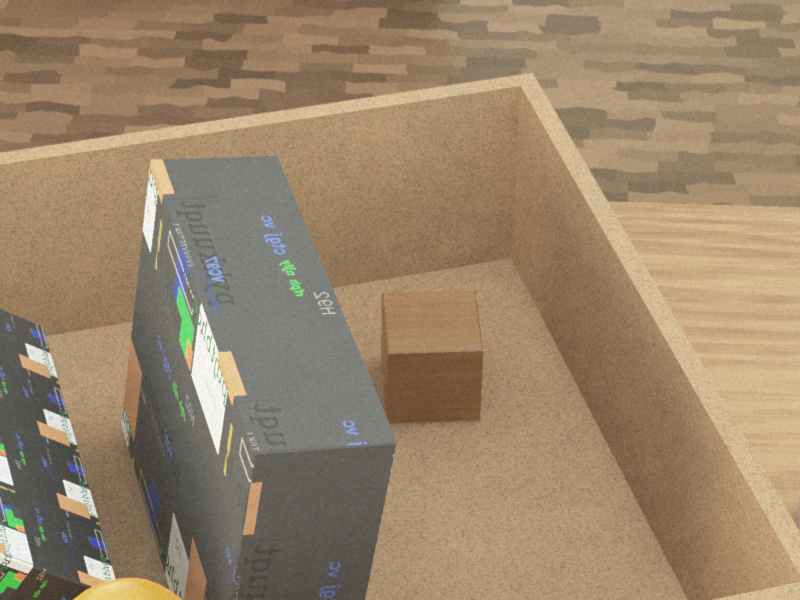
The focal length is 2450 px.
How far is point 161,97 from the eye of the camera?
295.7cm

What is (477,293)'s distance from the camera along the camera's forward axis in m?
1.354

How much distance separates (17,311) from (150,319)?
15.6 cm

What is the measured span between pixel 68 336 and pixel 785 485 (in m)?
0.390

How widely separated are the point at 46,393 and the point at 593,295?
0.286 meters

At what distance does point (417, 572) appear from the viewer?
46.71 inches

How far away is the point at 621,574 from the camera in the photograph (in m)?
1.187

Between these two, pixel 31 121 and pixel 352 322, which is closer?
pixel 352 322

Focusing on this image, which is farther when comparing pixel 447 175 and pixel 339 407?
pixel 447 175

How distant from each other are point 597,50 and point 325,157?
1791mm

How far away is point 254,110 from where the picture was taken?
293.8cm

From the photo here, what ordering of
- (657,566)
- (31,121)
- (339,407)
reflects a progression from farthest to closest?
(31,121) → (657,566) → (339,407)

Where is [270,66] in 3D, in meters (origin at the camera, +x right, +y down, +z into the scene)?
(-0.159, -0.287, 3.012)

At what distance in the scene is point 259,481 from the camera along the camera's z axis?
39.73 inches

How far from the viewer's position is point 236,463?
1.027 meters

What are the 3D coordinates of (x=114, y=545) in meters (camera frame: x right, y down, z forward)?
(-0.140, 0.120, 1.198)

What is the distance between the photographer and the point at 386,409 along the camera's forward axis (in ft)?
4.143

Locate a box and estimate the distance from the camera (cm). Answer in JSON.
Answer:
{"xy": [249, 394], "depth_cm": 102.8}
